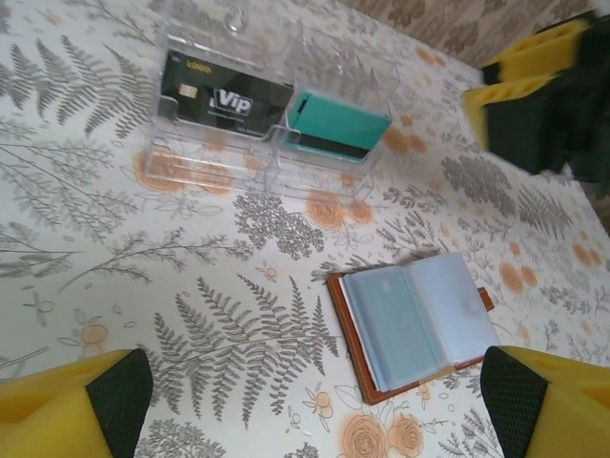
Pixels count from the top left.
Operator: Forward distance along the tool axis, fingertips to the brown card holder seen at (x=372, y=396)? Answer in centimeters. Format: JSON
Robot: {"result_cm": 12.4}
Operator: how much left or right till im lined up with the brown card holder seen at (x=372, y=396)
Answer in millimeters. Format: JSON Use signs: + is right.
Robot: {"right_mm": 45}
